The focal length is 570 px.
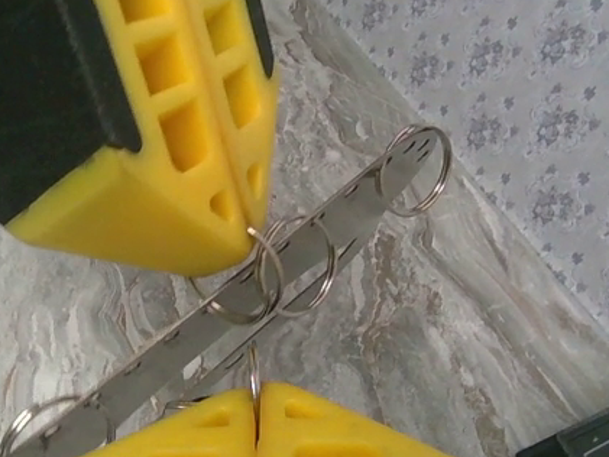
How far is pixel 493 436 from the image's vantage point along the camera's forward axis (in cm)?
45.5

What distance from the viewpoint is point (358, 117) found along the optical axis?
2.168ft

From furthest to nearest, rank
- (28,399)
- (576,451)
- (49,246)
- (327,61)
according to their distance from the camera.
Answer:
1. (327,61)
2. (576,451)
3. (28,399)
4. (49,246)

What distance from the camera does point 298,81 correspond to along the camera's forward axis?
2.153 feet

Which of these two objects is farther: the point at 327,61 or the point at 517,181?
the point at 327,61

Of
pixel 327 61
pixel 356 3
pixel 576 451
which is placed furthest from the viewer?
pixel 356 3

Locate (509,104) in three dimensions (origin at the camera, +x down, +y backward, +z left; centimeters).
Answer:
(-14.1, -65.9, -23.2)

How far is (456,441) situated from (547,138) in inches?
14.07

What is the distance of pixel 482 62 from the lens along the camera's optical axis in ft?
2.215

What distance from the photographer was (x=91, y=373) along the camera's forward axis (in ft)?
1.134

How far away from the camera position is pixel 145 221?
89mm

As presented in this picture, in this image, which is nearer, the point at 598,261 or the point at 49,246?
the point at 49,246

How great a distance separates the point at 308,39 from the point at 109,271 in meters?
0.458

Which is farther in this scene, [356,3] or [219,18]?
[356,3]

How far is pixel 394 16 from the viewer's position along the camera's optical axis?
75.6cm

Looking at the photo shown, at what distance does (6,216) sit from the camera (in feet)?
0.302

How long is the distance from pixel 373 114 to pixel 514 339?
0.969ft

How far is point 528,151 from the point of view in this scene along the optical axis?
0.654m

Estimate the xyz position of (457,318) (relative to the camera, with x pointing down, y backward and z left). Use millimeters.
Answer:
(80, -519, -134)

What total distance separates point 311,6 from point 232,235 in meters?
0.765

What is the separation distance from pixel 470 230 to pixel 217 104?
1.806ft

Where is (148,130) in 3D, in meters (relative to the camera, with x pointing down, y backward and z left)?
(-0.014, -0.081, 0.023)

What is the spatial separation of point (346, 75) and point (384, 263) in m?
0.294
